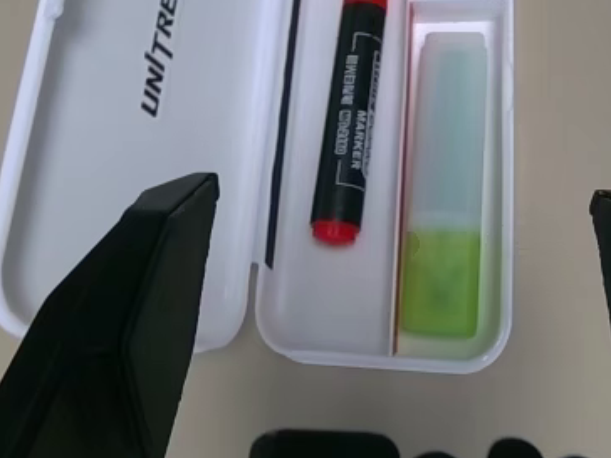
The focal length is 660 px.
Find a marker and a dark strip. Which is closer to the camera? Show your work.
Marker: pixel (349, 111), depth: about 24.3 cm
Dark strip: pixel (294, 26), depth: about 27.1 cm
Compare the depths: 24.3 < 27.1
Closer: marker
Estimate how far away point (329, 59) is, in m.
0.263
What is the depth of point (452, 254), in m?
0.226
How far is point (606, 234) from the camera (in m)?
0.114
